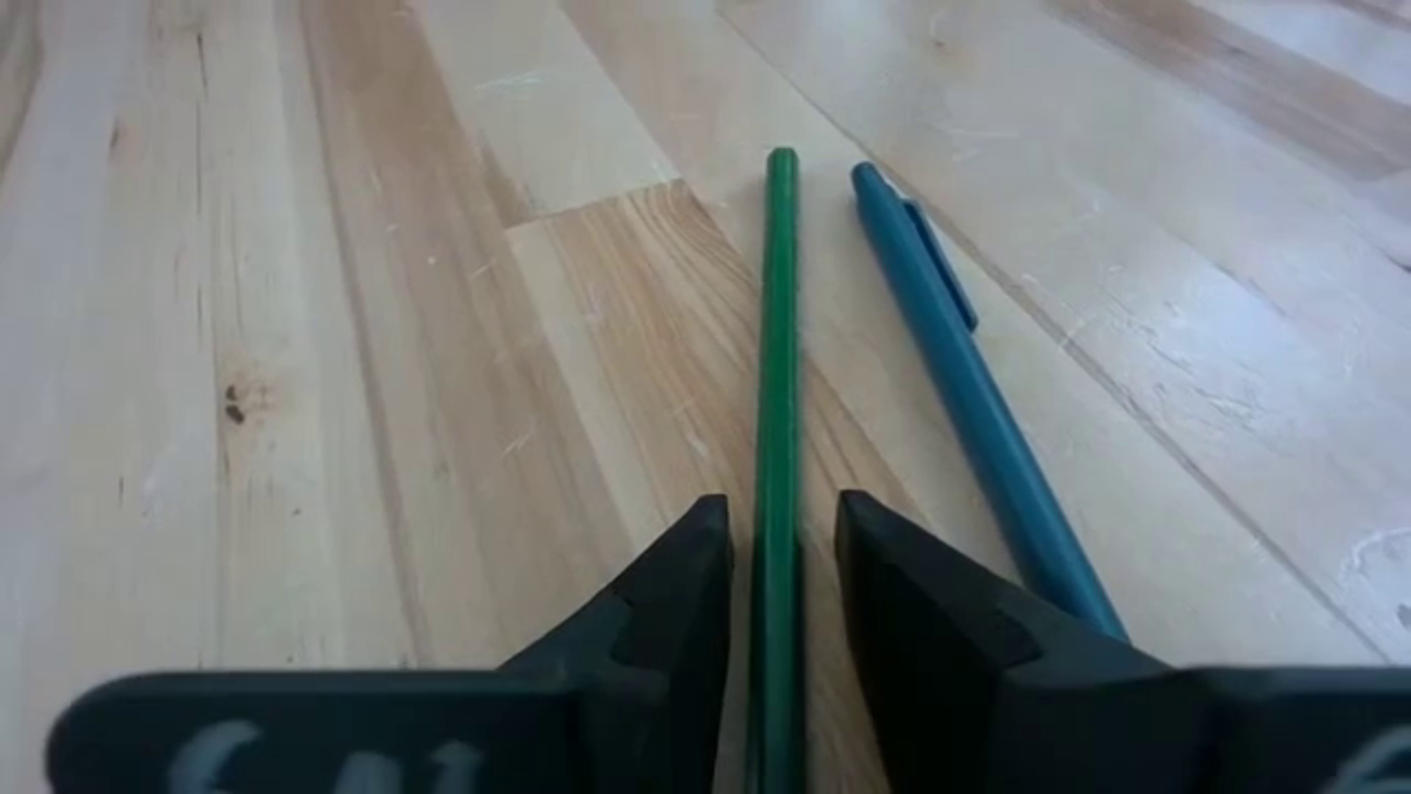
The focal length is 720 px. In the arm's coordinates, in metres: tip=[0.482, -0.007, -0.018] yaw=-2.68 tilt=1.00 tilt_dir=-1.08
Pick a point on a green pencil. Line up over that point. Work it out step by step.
Green pencil: at (777, 378)
Spot straight below the gripper: (778, 528)
Offset right in the picture: about 0.000 m
Offset up in the picture: about 0.013 m
Picture right, in the arm's axes = (cos(yaw), sin(yaw)) = (cos(-2.68), sin(-2.68)) = (-0.895, -0.445)
Picture up, in the arm's axes = (-sin(yaw), cos(yaw)) = (0.445, -0.895)
Move = offset right * picture right + offset up * picture up = 0.000 * (-0.895, -0.445) + 0.013 * (0.445, -0.895) = (0.006, -0.012) m
Target = tip + move = (0.482, -0.007) + (0.006, -0.012) = (0.488, -0.019) m
Length of the move = sqrt(0.006^2 + (-0.012)^2) = 0.013 m
Lined up before the move (within 0.02 m)? 0.013 < 0.02, so yes
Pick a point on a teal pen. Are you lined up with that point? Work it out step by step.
Teal pen: at (966, 378)
Spot straight below the gripper: (778, 528)
Offset right in the picture: about 0.025 m
Offset up in the picture: about 0.011 m
Picture right, in the arm's axes = (cos(yaw), sin(yaw)) = (cos(-2.68), sin(-2.68)) = (-0.895, -0.445)
Picture up, in the arm's axes = (-sin(yaw), cos(yaw)) = (0.445, -0.895)
Move = offset right * picture right + offset up * picture up = 0.025 * (-0.895, -0.445) + 0.011 * (0.445, -0.895) = (-0.017, -0.021) m
Target = tip + move = (0.482, -0.007) + (-0.017, -0.021) = (0.465, -0.028) m
Length of the move = sqrt((-0.017)^2 + (-0.021)^2) = 0.027 m
Lined up (within 0.02 m)? 0.027 >= 0.02, so no
